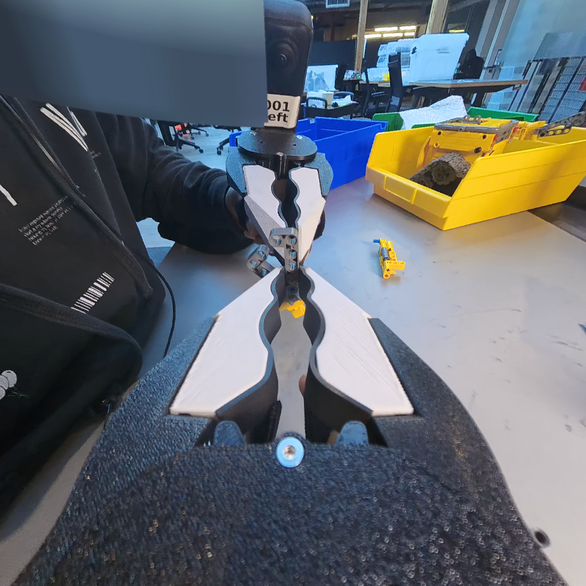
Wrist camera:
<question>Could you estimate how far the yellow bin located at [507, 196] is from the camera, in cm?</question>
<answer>36.3 cm</answer>
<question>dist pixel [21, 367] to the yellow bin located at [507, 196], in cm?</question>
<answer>55.6 cm</answer>
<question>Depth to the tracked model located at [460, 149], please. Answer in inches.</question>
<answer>15.2 in</answer>
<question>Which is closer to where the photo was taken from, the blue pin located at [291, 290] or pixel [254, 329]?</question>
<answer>pixel [254, 329]</answer>
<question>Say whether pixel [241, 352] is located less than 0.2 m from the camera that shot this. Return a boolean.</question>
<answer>true</answer>
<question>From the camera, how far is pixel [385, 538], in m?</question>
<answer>0.041 m</answer>
